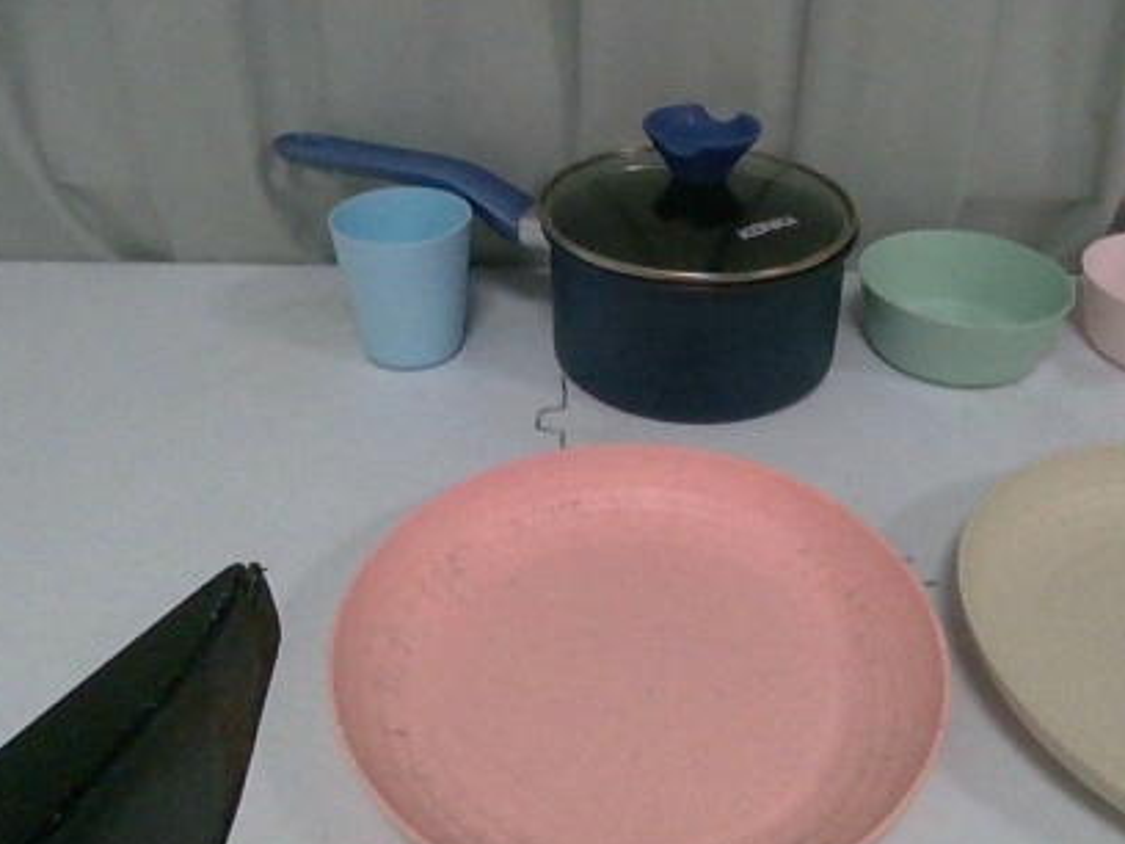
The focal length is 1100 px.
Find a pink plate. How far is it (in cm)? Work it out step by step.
Location: (638, 674)
Edges: (335, 686), (947, 686)
Size in the image = 947 - 335 = 612 px
Real size: about 21.9 cm
Distance from the camera = focal length * real size / size in the image = 1100 * 21.9 / 612 = 39.4 cm
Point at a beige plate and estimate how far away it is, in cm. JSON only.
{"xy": [1079, 547], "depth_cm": 47.5}
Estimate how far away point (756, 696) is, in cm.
42.3
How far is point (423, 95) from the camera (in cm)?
63.7
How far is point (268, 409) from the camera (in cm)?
58.8
